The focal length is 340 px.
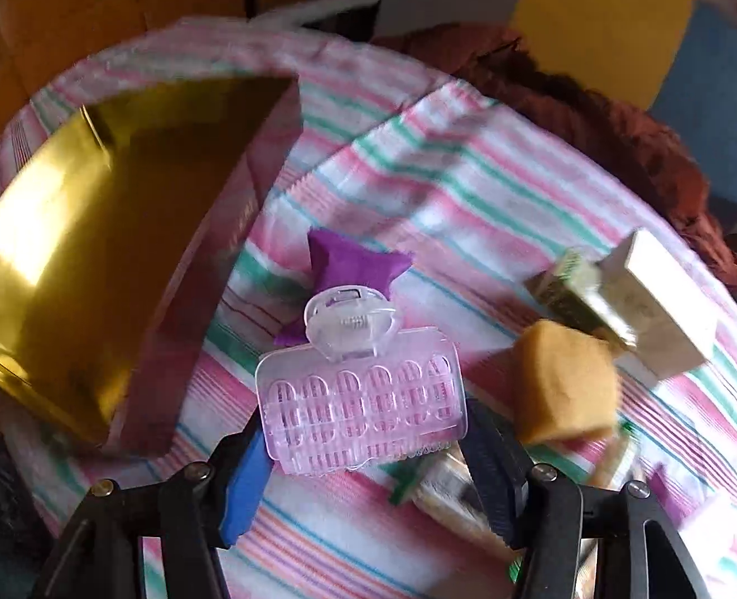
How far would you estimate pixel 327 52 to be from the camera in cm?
34.9

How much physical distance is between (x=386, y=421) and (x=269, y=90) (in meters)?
0.265

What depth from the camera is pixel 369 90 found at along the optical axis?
0.300m

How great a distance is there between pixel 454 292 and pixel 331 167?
12.8cm

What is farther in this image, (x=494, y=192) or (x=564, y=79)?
(x=564, y=79)

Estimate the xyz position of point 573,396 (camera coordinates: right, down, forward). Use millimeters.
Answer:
(98, 46, 139)

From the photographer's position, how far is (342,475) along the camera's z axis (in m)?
0.146

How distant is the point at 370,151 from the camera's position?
0.254 m

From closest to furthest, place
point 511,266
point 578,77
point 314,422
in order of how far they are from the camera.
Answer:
1. point 314,422
2. point 511,266
3. point 578,77

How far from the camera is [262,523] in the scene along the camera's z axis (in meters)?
0.130

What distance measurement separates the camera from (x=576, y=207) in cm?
24.6

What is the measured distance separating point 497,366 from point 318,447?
121mm

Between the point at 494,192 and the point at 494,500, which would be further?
the point at 494,192

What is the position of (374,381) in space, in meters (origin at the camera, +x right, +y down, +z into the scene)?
(0.002, 0.024, 0.099)

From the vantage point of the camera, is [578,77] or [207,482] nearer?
[207,482]

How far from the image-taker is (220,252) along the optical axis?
169 mm

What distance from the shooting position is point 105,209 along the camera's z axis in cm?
22.0

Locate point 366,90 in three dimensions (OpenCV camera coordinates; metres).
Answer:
(-0.002, -0.211, 0.300)

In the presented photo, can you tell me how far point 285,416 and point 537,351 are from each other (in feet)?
0.396

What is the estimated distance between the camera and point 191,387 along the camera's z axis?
15.8 centimetres

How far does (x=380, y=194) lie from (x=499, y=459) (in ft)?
0.640

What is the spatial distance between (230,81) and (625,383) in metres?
0.382

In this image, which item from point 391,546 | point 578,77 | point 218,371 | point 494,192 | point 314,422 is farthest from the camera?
point 578,77
